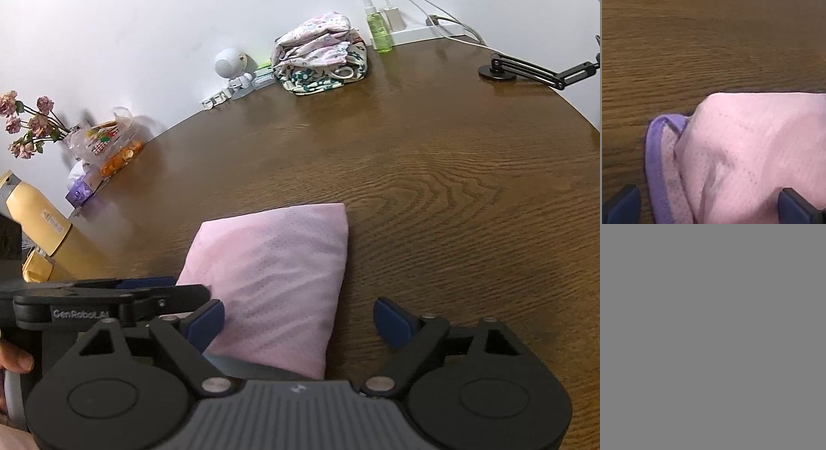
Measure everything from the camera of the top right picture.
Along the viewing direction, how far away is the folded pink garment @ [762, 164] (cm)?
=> Estimated at 16.1cm.
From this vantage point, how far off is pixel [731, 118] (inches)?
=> Estimated at 6.7in.
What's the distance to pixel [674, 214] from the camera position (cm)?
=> The camera is 16.2cm from pixel [674, 214].
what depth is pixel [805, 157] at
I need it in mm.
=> The depth is 173mm.
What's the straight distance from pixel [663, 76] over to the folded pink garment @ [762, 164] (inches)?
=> It comes to 4.1in.
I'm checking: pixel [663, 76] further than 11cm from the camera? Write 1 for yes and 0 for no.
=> 1
